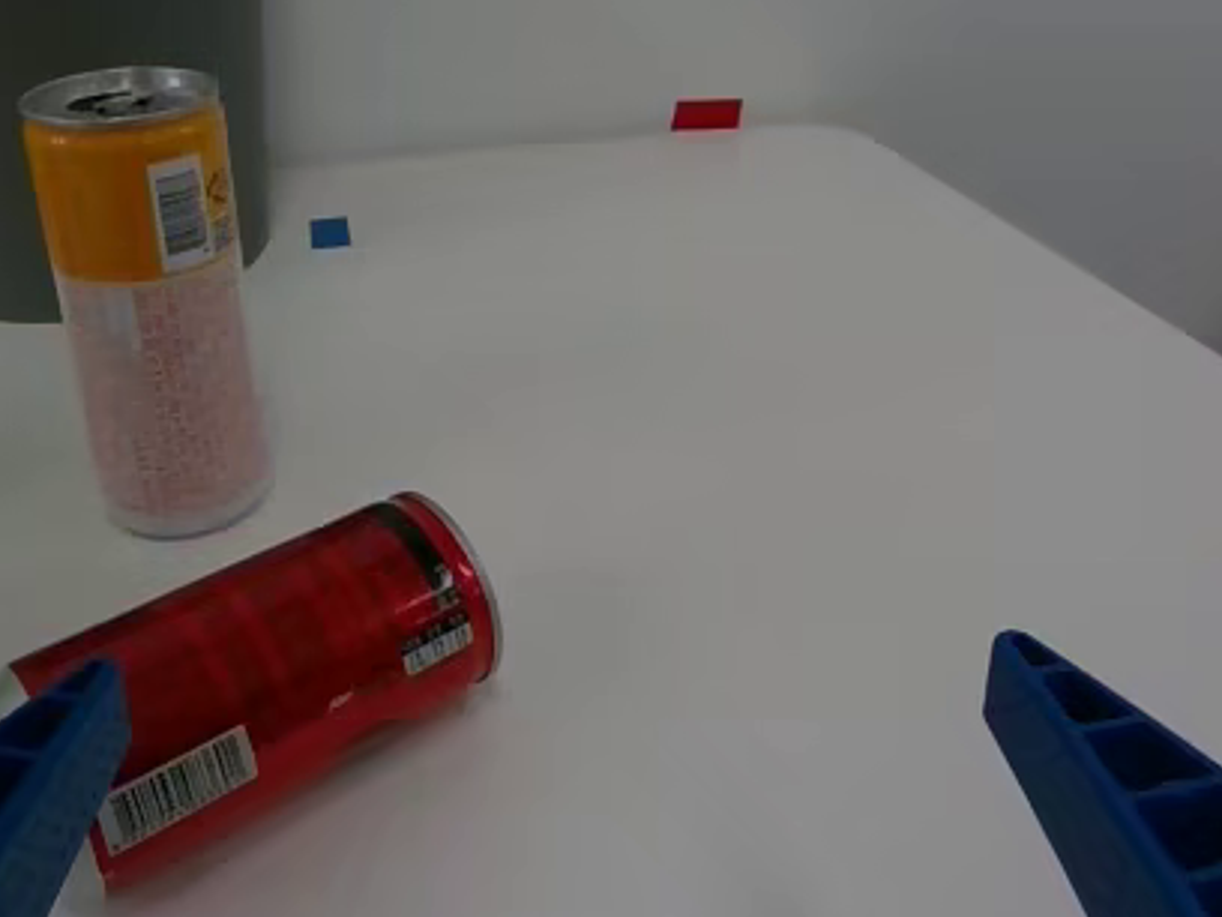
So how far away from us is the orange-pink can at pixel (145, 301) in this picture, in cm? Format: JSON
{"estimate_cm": 32.0}

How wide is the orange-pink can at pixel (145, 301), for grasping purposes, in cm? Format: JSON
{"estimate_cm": 4.9}

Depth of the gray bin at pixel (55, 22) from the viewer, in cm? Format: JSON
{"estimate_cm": 43.1}

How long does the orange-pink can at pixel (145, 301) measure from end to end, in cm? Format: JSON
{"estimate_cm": 13.9}

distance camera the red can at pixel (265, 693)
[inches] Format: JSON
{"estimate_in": 9.7}

